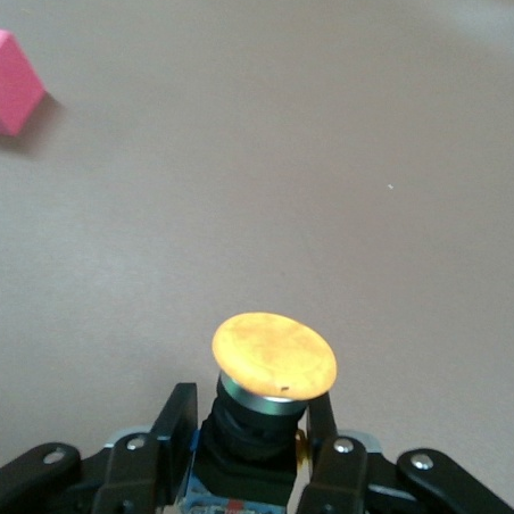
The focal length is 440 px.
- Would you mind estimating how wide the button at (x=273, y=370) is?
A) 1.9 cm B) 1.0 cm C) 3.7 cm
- C)
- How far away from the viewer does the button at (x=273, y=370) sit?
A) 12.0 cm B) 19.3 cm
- A)
